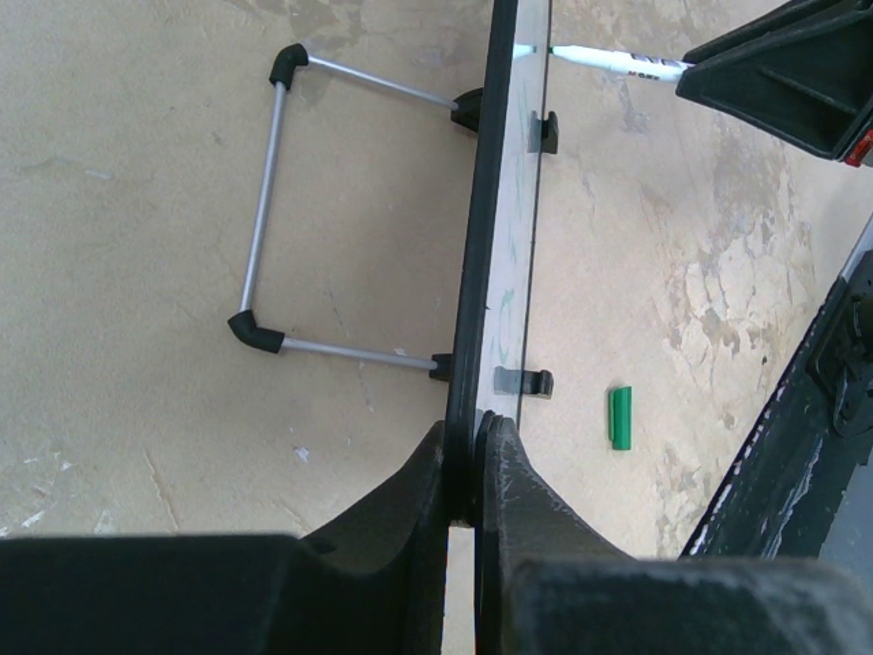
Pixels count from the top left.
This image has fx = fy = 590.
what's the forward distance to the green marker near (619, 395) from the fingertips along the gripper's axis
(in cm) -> 14.7 cm
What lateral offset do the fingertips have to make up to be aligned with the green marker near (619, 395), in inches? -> Right 3.2 in
